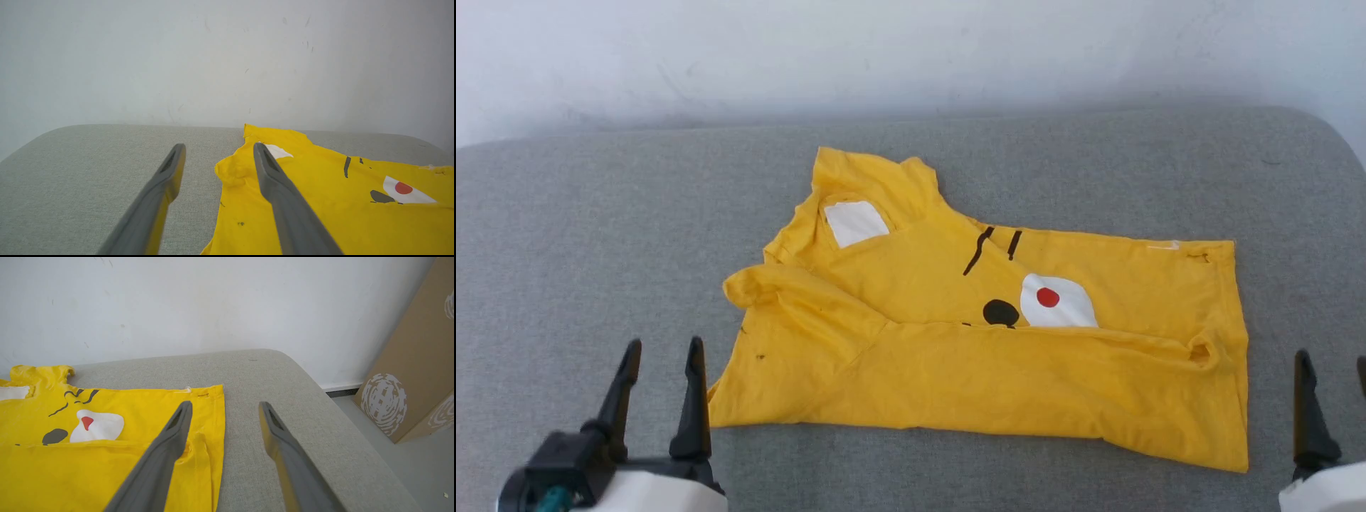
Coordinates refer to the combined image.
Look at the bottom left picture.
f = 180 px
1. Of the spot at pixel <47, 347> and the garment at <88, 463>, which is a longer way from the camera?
spot at pixel <47, 347>
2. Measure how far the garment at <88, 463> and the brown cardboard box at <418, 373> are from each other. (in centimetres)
83.3
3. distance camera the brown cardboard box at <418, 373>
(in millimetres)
513
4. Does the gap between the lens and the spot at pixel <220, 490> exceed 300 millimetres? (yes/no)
No
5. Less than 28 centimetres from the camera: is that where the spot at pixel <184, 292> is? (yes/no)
No
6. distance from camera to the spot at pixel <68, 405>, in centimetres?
27.1
